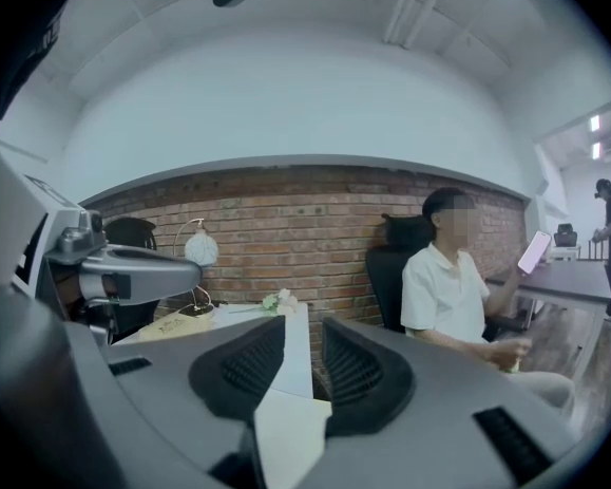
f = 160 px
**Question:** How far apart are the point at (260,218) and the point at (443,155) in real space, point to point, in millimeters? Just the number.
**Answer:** 1119

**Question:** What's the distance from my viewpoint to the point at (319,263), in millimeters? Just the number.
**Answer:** 770

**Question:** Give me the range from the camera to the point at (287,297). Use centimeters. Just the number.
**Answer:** 63.1

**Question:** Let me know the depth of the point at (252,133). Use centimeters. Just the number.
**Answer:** 62.4

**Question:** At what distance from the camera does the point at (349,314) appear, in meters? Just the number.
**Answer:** 0.776

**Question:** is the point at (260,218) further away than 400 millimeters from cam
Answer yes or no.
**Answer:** yes

